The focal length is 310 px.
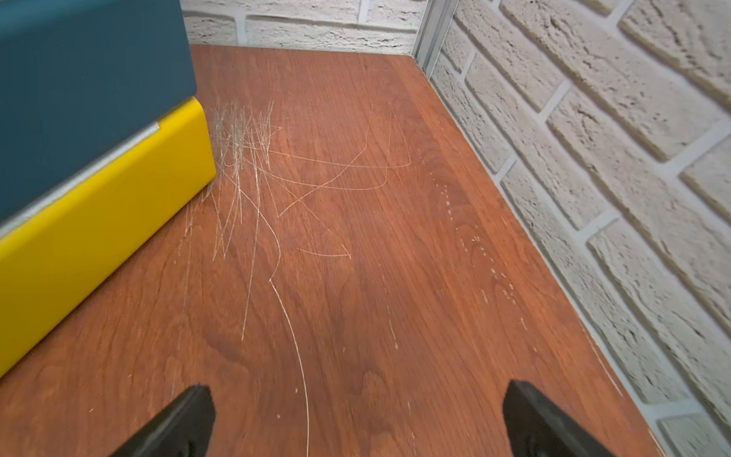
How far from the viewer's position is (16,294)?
0.137 m

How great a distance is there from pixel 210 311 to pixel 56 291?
74mm

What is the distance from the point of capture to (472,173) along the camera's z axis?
330 mm

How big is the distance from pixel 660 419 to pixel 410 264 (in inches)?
9.90

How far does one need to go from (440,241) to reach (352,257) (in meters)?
0.083

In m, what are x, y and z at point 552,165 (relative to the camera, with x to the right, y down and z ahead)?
(0.203, -0.064, 0.337)

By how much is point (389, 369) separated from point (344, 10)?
0.434 metres

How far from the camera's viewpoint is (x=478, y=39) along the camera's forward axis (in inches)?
16.48

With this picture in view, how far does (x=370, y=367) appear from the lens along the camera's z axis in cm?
19.7

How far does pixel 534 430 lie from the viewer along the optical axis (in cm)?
8.6

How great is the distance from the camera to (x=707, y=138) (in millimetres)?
221

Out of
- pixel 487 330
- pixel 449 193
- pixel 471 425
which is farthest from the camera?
pixel 449 193

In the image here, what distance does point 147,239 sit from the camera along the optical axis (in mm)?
201

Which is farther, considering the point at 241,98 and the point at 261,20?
the point at 261,20

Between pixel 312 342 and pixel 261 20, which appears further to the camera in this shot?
pixel 261 20

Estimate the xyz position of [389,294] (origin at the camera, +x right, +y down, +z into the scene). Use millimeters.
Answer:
(17, 46, 228)

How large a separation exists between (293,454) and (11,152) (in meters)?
0.178

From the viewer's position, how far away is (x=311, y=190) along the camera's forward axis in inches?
10.38

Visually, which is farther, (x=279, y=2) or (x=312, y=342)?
(x=279, y=2)

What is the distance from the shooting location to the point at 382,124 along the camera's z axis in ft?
1.122

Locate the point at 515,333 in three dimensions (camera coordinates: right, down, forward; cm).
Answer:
(11.6, 7.6, 24.1)

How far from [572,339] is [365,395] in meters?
0.177

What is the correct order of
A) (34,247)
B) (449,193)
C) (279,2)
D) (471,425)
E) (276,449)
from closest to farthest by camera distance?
(34,247) → (276,449) → (471,425) → (449,193) → (279,2)
